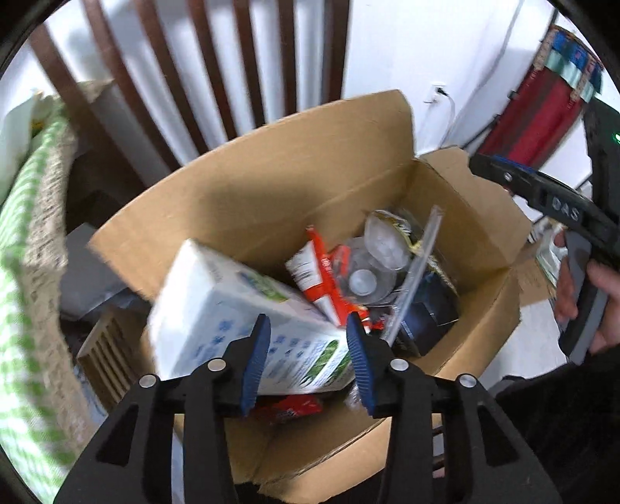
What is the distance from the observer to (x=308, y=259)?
0.199 metres

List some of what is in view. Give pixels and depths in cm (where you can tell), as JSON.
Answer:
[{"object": "clear plastic cup", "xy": [371, 267]}, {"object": "cardboard box", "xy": [271, 186], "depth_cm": 16.2}, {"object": "white carton", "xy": [232, 310], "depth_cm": 11.0}]

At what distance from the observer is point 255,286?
0.474 ft

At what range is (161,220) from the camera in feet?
0.434

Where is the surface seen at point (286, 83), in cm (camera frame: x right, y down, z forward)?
(-2.8, -24.5, 26.6)

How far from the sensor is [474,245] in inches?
8.23

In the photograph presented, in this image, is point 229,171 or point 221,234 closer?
point 229,171

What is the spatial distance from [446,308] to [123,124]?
1.406 feet

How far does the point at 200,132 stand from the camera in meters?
0.273

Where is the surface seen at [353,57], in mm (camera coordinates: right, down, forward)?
(105, -457, 387)

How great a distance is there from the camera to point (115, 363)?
0.563 metres

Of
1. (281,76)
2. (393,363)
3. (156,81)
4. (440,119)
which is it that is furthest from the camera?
(440,119)

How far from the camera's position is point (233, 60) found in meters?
0.213

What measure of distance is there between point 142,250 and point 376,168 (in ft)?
0.672

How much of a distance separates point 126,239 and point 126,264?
2.0cm

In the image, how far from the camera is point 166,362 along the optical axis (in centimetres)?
10.3

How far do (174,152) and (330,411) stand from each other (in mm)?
382

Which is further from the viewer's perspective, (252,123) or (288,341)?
(252,123)
